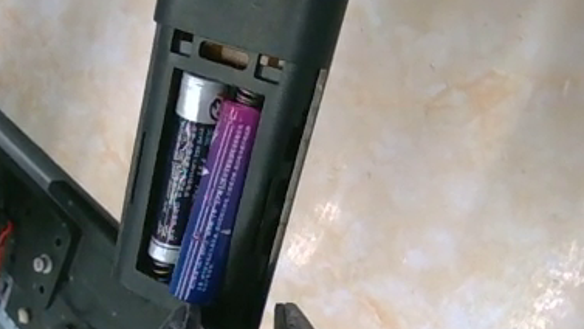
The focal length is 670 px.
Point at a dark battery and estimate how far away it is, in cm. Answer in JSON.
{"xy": [199, 103], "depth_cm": 13.8}
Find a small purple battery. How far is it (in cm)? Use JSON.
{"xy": [208, 241], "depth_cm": 14.0}
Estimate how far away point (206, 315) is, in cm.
14.6
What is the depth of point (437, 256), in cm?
30.4
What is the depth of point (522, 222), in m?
0.280
